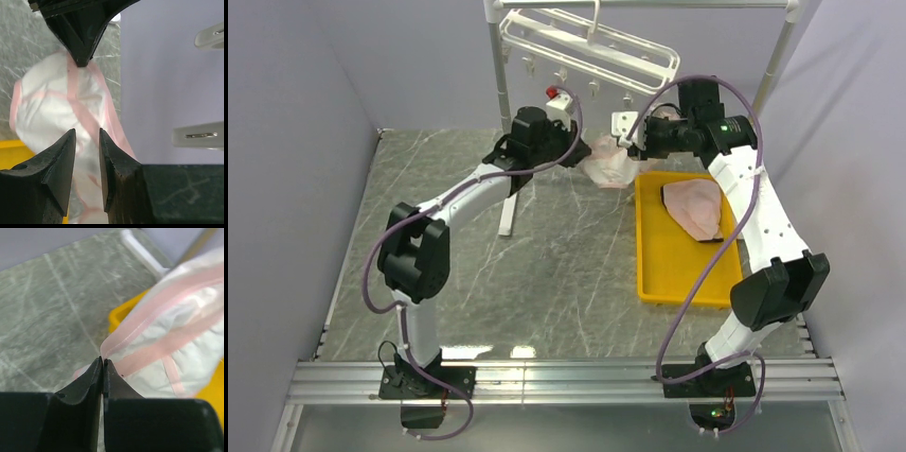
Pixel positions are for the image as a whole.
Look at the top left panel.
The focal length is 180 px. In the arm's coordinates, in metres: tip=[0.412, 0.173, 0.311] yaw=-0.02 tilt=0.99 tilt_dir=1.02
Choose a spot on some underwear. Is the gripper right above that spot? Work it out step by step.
Underwear: at (57, 102)
Spot straight below the gripper: (54, 125)
Error right in the picture ≈ 0.008 m
Error up in the picture ≈ 0.024 m
Picture right, in the arm's axes = (cos(yaw), sin(yaw)) = (cos(-0.02), sin(-0.02)) = (1.000, -0.020)
Picture up, in the arm's axes = (-sin(yaw), cos(yaw)) = (0.020, 1.000)
Move = error right · picture right + error up · picture up = 0.008 · (1.000, -0.020) + 0.024 · (0.020, 1.000) = (0.008, 0.024) m
Goal = tip + move = (0.412, 0.173) + (0.008, 0.024) = (0.420, 0.197) m
Distance to move = √(0.008² + 0.024²) = 0.025 m
Lined up (within 0.02 m)? 0.025 ≥ 0.02, so no
